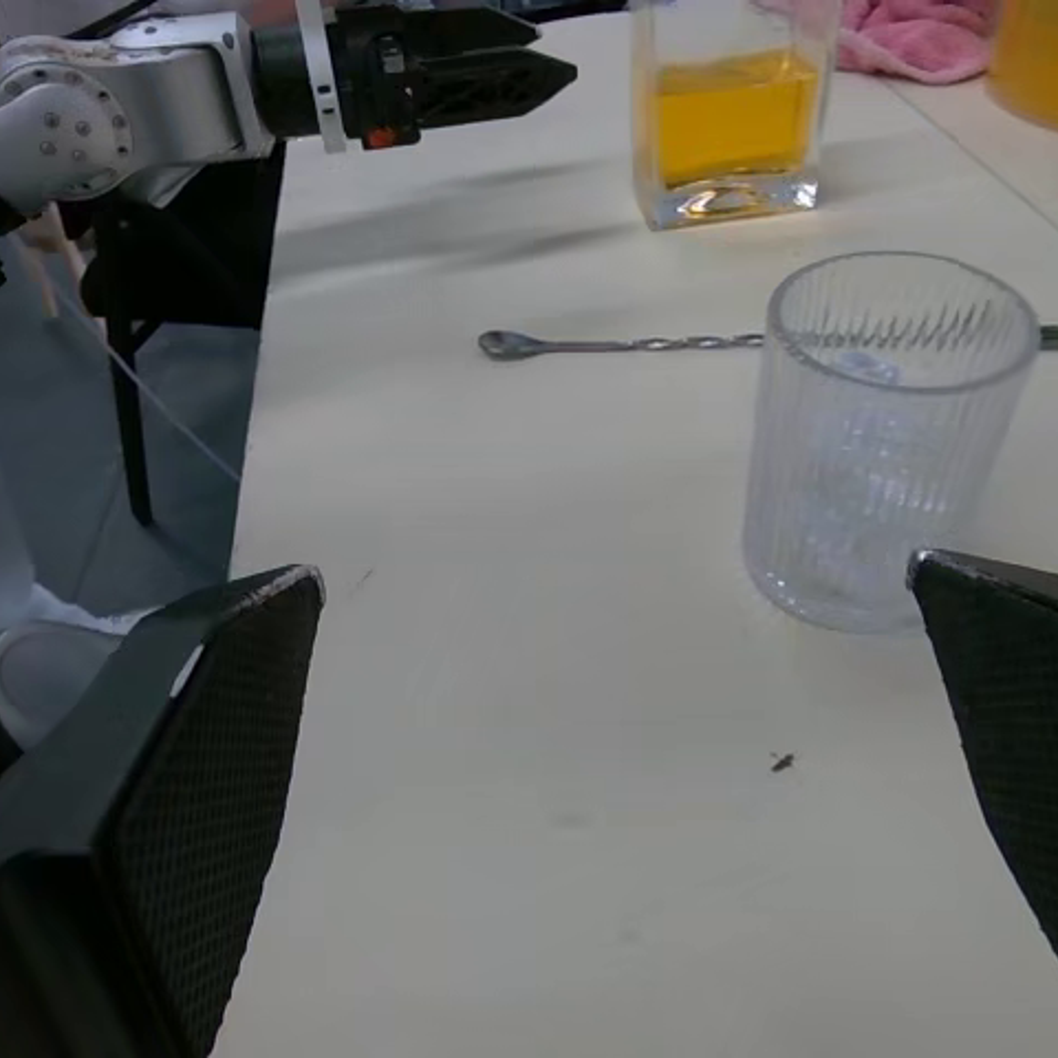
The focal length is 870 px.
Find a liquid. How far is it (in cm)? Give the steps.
Location: (735, 115)
Edge pixels: (654, 129), (813, 106)
Apparent size = √((813 − 654)² + (129 − 106)²) = 161 px
Real size ≈ 7.9 cm
Depth = focal length × real size / apparent size = 870 × 7.9 / 161 = 42.7 cm
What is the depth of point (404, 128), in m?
0.382
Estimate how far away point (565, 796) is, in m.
0.240
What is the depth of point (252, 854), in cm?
7.8
